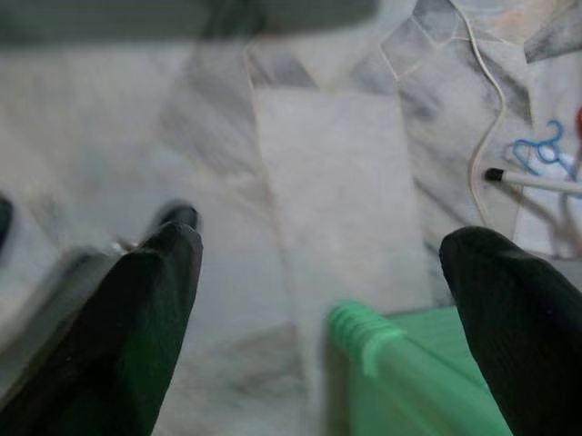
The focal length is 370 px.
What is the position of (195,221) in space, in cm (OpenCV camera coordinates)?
(-16.6, 1.0, 64.0)

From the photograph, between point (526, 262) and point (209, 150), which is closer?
point (526, 262)

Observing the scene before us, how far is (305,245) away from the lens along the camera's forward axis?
0.69 meters

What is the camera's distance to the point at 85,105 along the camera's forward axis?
0.60 m

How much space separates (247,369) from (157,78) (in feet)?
1.76

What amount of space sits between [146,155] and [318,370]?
502 mm

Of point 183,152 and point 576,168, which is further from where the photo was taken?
point 576,168

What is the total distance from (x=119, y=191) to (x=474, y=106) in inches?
28.34

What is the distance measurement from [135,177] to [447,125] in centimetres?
61.7

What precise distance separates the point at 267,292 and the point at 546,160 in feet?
2.26

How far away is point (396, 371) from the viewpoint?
47.8 cm

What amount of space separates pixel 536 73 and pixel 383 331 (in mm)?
697

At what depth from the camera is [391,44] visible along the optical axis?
72.5cm

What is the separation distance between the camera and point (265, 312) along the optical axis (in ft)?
2.21

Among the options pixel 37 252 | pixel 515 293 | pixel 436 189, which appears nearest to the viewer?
pixel 515 293

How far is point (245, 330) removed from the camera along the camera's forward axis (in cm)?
66.6

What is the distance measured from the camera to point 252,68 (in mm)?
658

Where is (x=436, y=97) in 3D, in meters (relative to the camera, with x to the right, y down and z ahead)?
(0.298, -0.242, 0.753)

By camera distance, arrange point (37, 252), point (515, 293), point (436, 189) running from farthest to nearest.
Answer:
point (436, 189)
point (37, 252)
point (515, 293)

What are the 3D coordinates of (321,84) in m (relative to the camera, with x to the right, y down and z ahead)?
(0.057, -0.246, 0.690)

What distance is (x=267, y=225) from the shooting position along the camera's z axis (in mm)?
671

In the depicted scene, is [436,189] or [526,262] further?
[436,189]

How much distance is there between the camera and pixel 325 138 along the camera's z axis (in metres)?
0.69
